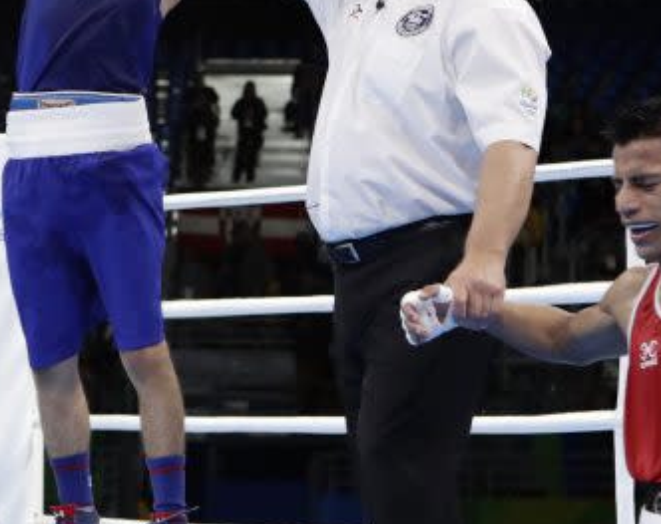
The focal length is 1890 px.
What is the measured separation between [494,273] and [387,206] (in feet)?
1.14

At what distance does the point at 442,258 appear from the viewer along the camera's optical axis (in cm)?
264

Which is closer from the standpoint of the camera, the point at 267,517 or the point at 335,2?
the point at 335,2

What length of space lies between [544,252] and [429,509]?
8601 millimetres

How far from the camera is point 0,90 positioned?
14.0 m

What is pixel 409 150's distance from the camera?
8.65 feet

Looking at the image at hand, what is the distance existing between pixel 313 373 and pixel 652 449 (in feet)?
26.2

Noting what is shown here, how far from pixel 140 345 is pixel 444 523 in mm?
713

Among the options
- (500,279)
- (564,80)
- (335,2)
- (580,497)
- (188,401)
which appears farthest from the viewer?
(564,80)

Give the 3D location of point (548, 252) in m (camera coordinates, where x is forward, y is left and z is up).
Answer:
(11.28, -1.31, 0.06)

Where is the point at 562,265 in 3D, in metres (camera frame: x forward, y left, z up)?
(11.17, -1.38, -0.02)

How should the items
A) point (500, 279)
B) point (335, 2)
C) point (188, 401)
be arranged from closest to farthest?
point (500, 279) → point (335, 2) → point (188, 401)

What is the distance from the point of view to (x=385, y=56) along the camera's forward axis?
2.67m

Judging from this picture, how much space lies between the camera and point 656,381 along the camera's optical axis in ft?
7.54

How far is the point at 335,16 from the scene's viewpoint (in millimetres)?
2878

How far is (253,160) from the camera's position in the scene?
14.0 m

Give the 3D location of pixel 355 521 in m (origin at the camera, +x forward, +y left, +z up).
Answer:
(8.88, -0.12, -1.21)

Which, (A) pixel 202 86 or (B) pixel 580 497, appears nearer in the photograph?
(B) pixel 580 497

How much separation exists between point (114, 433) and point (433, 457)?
711 cm

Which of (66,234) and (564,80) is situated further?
(564,80)

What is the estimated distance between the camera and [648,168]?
7.59 ft

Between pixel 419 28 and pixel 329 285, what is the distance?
8.40m

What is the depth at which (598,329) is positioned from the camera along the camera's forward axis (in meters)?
2.44
